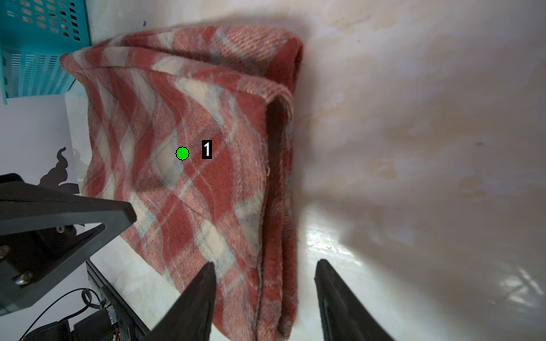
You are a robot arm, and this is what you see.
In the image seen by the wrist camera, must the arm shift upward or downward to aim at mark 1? up
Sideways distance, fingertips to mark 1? 63 mm left
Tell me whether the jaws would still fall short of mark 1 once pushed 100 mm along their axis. nope
